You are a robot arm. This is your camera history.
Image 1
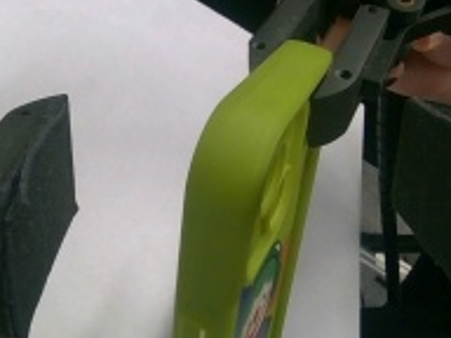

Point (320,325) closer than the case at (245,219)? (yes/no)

No

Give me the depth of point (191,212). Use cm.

10.0 centimeters

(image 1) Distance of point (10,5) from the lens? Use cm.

35.7 centimeters

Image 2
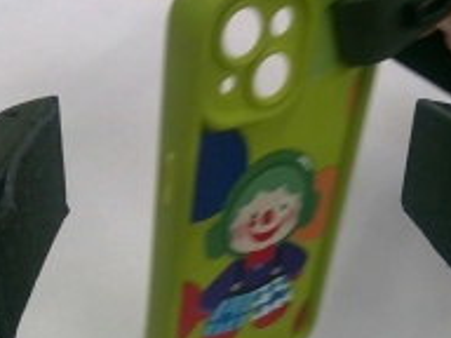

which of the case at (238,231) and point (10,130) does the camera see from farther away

The case at (238,231)

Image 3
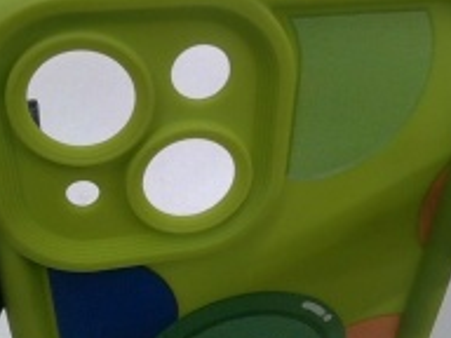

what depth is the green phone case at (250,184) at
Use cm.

6.9 centimeters

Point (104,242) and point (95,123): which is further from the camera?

Point (95,123)

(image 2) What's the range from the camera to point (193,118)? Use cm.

12.9 centimeters

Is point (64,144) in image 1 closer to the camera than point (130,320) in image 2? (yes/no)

Yes

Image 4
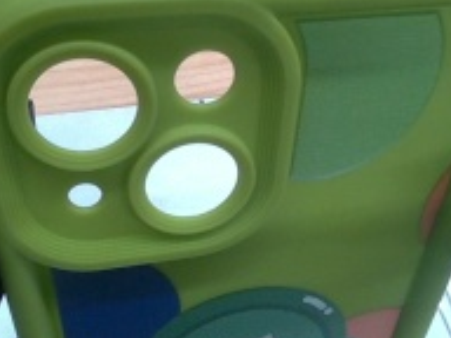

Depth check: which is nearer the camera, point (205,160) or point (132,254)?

Point (132,254)

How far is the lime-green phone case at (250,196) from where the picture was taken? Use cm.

7.4 centimeters

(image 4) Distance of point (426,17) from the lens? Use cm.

6.7 centimeters

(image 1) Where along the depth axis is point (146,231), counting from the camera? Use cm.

29.6 centimeters

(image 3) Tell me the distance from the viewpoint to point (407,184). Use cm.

7.7 centimeters

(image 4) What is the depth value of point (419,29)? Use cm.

6.8 centimeters

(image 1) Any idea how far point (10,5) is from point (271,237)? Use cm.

31.4 centimeters

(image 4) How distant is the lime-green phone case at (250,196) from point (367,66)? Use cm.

2.4 centimeters

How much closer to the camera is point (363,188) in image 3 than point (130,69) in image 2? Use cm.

28.0 centimeters

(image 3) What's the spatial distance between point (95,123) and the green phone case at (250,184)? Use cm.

18.2 centimeters

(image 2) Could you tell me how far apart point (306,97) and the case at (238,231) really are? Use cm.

4.6 centimeters

